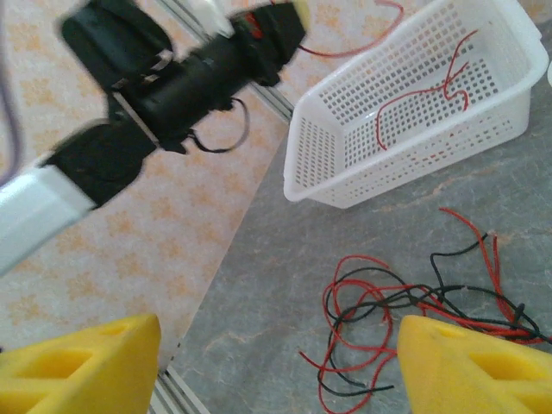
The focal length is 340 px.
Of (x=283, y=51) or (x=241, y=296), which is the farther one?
(x=241, y=296)

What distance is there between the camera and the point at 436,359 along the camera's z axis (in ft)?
0.24

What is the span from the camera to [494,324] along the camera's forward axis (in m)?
0.32

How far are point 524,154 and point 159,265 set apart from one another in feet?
2.27

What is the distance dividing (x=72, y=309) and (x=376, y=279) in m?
0.58

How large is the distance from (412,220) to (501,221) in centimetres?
10.7

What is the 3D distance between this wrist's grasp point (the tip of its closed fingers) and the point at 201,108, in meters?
0.26

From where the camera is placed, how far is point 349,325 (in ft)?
1.46

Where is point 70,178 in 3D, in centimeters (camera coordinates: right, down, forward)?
(-17.0, -2.0, 27.1)

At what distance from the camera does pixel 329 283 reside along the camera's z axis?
19.85 inches

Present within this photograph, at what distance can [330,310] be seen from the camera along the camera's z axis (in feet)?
1.57

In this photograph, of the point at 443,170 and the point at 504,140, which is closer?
the point at 504,140

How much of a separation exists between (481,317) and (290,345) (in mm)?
264

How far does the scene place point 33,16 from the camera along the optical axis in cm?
60.9

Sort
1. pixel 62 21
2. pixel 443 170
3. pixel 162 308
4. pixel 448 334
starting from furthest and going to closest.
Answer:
1. pixel 162 308
2. pixel 443 170
3. pixel 62 21
4. pixel 448 334

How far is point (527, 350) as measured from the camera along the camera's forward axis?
2.76 inches

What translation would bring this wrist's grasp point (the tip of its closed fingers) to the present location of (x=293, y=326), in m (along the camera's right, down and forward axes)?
(0.021, 0.151, 0.418)

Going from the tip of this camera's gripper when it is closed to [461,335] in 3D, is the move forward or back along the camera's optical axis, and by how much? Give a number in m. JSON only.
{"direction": "back", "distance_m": 0.017}

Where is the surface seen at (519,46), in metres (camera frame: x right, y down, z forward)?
(0.261, -0.172, 0.363)

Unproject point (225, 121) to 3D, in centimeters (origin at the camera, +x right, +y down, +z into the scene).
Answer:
(-13.5, -20.8, 84.6)

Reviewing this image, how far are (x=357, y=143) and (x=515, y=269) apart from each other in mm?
344

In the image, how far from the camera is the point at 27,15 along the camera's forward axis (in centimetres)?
60.4

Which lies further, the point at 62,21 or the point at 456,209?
the point at 456,209

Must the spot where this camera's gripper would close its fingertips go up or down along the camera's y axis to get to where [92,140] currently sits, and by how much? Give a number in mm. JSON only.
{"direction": "up", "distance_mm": 87}

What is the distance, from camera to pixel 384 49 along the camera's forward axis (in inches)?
21.75

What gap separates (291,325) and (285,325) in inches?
0.51

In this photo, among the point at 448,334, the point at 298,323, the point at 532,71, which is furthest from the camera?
the point at 298,323
